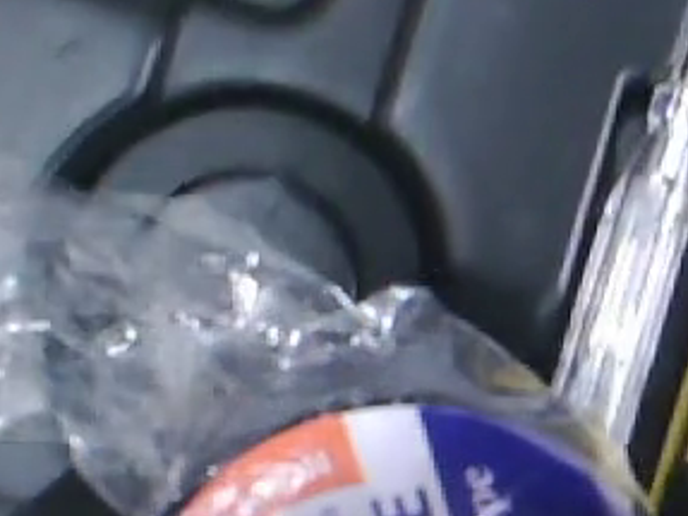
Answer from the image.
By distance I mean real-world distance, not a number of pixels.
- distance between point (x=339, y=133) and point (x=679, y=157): 5.0 centimetres
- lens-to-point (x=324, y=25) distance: 17.1 centimetres
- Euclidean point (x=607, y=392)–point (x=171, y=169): 7.0 centimetres
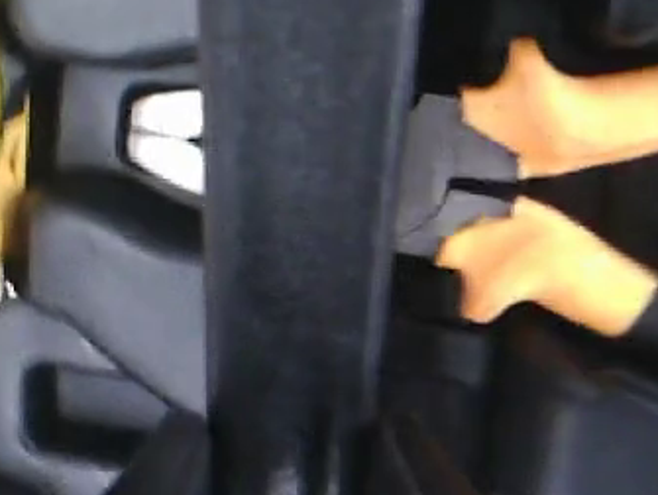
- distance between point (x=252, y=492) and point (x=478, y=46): 7.3 centimetres
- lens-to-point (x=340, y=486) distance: 9.6 centimetres
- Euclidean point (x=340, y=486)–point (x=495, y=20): 7.1 centimetres
